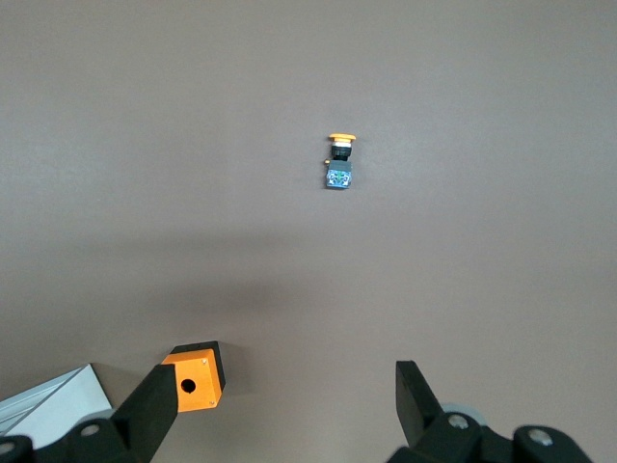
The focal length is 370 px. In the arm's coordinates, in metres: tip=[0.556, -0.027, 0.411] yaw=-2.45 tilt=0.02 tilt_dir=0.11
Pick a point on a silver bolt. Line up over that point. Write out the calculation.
Silver bolt: pixel (538, 436)
Spot straight below the gripper: (306, 244)
Gap right in the image: about 0.070 m
Gap up in the image: about 0.014 m, ignoring height (the point only appears below the landing spot because of the viewpoint)
Image right, in the arm's axes = (cos(yaw), sin(yaw)) = (cos(-2.45), sin(-2.45)) = (-0.770, -0.638)
Image up, in the arm's axes = (-sin(yaw), cos(yaw)) = (0.638, -0.770)
Move = gap right * image right + gap up * image up = 0.070 * (-0.770, -0.638) + 0.014 * (0.638, -0.770) = (-0.045, -0.055) m
Target = tip + move = (0.556, -0.027) + (-0.045, -0.055) = (0.511, -0.082) m
Length of the move = sqrt((-0.045)^2 + (-0.055)^2) = 0.071 m
Lined up to begin with (within 0.02 m)? 0.071 >= 0.02, so no
